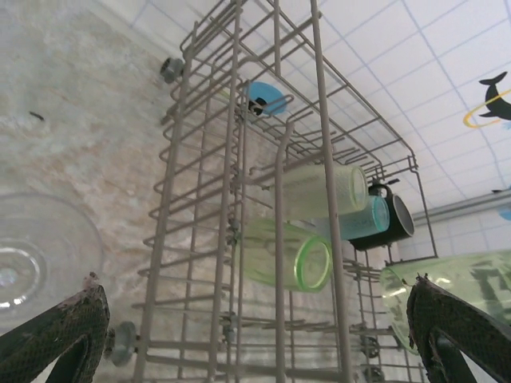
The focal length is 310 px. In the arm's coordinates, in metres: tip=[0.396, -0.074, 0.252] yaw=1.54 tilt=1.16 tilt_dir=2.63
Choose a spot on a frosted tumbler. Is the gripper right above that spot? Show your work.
Frosted tumbler: at (477, 277)
Spot straight below the gripper: (36, 333)
Offset right in the picture: about 0.301 m
Offset up in the picture: about 0.049 m
Picture right, in the arm's axes = (cos(yaw), sin(yaw)) = (cos(1.54), sin(1.54)) = (0.031, 1.000)
Picture up, in the arm's axes = (-sin(yaw), cos(yaw)) = (-1.000, 0.031)
Move = offset right * picture right + offset up * picture up = 0.301 * (0.031, 1.000) + 0.049 * (-1.000, 0.031) = (-0.040, 0.303) m
Target = tip + move = (0.396, -0.074) + (-0.040, 0.303) = (0.356, 0.229) m
Distance to move = sqrt((-0.040)^2 + 0.303^2) = 0.306 m
Lined up (within 0.02 m)? 0.306 >= 0.02, so no
